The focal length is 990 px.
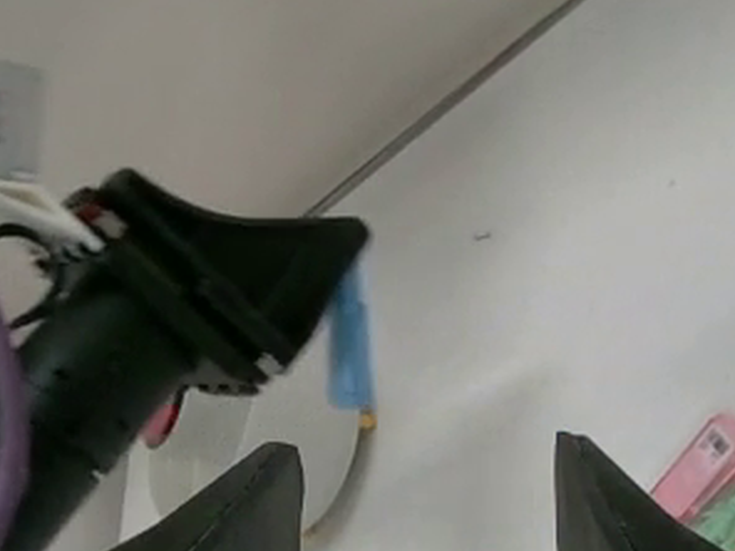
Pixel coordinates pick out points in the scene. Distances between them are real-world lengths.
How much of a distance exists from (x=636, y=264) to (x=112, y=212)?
263mm

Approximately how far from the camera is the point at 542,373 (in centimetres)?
52.8

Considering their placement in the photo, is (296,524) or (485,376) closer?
(296,524)

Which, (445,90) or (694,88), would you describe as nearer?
(694,88)

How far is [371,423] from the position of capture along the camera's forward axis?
0.64 m

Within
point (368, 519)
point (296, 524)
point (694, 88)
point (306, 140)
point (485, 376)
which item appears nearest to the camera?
point (296, 524)

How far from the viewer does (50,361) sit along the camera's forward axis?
0.36 m

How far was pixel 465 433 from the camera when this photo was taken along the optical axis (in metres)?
0.56

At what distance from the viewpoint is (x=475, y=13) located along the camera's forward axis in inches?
26.45

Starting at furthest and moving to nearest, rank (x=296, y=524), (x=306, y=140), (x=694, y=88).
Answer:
(x=306, y=140), (x=694, y=88), (x=296, y=524)

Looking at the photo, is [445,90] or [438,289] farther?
[445,90]

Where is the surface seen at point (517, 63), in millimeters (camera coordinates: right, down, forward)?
(99, -138, 644)

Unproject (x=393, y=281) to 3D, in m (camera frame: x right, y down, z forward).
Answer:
(0.019, 0.005, 0.680)

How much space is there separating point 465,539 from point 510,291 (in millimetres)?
146

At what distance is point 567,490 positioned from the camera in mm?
132

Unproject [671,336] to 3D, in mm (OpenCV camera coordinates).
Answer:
(147, 29, 461)

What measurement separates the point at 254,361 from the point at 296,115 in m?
0.40

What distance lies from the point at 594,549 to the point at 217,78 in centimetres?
65.7

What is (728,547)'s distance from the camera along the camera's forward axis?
1.284 feet

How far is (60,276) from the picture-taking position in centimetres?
39.2

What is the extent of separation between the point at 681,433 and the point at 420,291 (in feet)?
0.81

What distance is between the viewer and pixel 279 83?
729mm

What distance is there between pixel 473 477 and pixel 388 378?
0.12m
